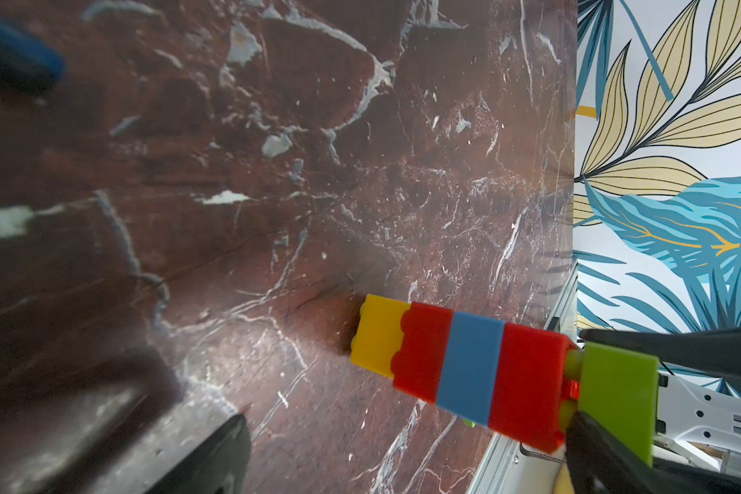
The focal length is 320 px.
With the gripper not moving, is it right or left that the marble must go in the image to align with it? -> right
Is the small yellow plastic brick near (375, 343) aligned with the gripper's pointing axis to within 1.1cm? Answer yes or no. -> no
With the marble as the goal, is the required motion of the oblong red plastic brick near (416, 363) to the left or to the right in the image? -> left
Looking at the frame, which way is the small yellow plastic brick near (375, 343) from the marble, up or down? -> down
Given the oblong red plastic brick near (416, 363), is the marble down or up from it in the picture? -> up
